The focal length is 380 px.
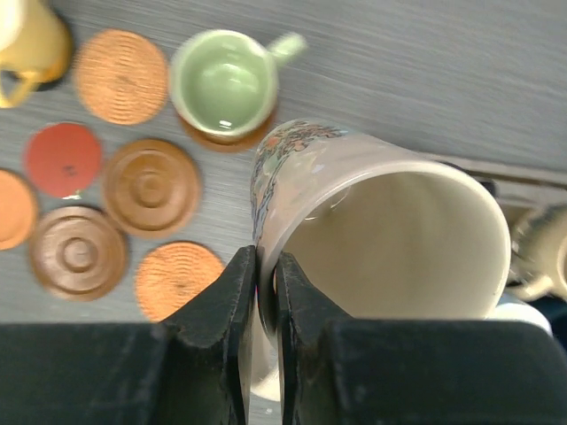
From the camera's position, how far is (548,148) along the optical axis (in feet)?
1.534

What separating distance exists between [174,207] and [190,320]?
0.363 m

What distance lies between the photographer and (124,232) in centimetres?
42.7

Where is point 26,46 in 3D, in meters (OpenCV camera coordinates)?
(-0.224, -0.145, 0.324)

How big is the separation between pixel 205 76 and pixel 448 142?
287 mm

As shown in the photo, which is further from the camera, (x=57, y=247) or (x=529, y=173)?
(x=529, y=173)

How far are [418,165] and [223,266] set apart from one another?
0.353m

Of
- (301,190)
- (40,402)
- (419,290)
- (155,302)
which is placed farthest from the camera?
(155,302)

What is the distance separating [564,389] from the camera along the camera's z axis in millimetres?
32

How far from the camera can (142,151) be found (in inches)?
16.28

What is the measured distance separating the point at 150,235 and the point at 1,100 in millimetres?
187

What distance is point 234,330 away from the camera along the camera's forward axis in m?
0.071

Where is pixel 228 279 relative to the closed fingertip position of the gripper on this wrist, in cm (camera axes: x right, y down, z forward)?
(-0.8, 0.1, -4.3)

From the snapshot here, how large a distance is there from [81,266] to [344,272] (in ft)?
1.121

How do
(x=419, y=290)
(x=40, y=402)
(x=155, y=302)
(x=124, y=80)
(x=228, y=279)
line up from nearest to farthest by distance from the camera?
(x=40, y=402) < (x=228, y=279) < (x=419, y=290) < (x=124, y=80) < (x=155, y=302)

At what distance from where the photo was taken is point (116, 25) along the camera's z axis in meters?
0.403

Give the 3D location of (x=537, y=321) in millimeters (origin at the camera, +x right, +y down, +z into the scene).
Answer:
(240, 104, 365)

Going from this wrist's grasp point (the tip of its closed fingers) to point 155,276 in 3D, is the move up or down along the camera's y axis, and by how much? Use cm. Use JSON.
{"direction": "down", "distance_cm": 5.7}

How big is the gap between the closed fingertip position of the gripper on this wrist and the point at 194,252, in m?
0.303

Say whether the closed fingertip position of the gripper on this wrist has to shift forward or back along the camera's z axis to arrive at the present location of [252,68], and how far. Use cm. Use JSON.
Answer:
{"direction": "forward", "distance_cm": 24.1}

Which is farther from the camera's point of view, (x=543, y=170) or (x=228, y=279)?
(x=543, y=170)

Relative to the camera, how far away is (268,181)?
0.182 meters

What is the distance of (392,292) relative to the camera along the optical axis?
187 millimetres

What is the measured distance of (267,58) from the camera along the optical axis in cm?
33.0

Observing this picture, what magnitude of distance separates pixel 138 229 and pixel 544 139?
1.604 ft

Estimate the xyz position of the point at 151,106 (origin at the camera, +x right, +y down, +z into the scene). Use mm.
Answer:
(-144, -115, 411)
